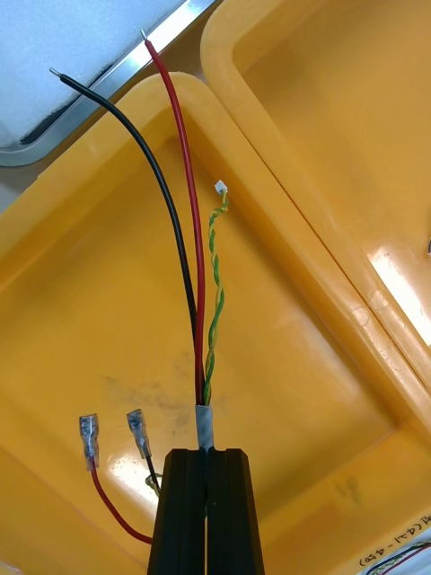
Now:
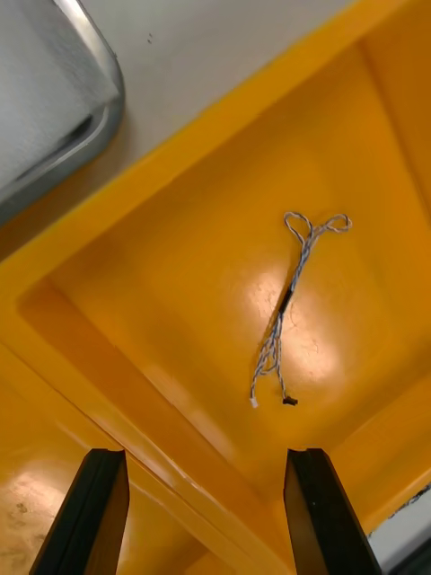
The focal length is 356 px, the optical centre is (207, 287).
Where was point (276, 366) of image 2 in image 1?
out of view
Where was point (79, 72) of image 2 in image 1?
out of view
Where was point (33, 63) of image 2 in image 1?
out of view
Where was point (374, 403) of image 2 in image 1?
out of view
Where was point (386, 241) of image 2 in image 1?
out of view
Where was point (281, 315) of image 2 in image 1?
out of view
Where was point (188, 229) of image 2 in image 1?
[369, 40]
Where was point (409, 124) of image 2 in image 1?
out of view
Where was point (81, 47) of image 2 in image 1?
out of view
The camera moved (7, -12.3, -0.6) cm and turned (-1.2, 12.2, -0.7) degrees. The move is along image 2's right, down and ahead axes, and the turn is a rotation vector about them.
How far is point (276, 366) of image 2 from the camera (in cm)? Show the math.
Match in image 1: out of view, so can't triangulate
Depth by eye ≈ 29.5 cm
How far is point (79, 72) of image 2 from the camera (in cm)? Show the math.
Match in image 1: out of view, so can't triangulate
Depth by eye ≈ 18.9 cm
